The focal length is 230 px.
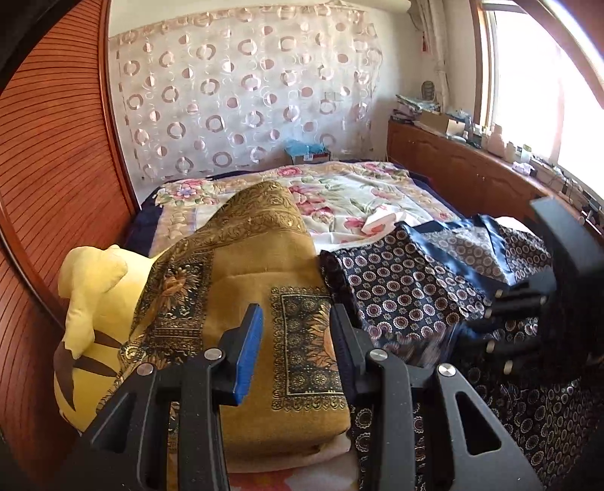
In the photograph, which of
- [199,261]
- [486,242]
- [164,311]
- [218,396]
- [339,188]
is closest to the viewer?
[218,396]

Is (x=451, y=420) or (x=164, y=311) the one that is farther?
(x=164, y=311)

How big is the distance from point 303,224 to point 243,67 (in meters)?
1.697

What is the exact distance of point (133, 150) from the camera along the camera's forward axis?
1.398m

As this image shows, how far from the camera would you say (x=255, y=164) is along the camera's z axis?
175.3 cm

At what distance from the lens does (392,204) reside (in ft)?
2.921

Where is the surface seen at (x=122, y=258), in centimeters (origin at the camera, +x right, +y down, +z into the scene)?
(-28.3, 0.8, 30.4)

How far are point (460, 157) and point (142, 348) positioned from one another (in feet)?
5.651

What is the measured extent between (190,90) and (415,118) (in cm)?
173.3

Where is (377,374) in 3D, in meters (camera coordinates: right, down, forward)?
(0.028, 0.041, 0.068)

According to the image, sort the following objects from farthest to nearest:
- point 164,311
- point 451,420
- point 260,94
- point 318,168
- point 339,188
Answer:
point 260,94
point 318,168
point 339,188
point 164,311
point 451,420

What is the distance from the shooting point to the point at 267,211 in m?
0.233

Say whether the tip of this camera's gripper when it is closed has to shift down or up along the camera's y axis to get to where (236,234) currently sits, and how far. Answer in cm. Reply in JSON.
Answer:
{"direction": "up", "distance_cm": 5.3}

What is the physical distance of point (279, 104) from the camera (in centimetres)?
150.5

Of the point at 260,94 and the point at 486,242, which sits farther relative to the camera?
the point at 260,94

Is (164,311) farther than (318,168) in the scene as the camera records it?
No

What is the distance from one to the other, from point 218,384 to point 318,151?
181.1 centimetres

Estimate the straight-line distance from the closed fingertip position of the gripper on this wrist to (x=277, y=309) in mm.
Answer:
35

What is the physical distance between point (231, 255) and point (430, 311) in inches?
7.88

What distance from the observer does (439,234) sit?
0.306 m

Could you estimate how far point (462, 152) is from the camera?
3.688 ft

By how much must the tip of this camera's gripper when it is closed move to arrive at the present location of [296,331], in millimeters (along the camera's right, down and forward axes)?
(0, 17, 18)

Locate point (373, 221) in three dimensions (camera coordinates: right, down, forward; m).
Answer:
(0.253, -0.107, 0.732)

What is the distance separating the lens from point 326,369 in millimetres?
125

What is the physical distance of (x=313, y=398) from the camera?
4.35 inches

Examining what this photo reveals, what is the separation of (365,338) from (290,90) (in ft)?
6.095

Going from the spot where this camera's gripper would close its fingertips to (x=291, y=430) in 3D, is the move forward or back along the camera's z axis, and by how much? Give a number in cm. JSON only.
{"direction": "back", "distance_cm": 3.2}
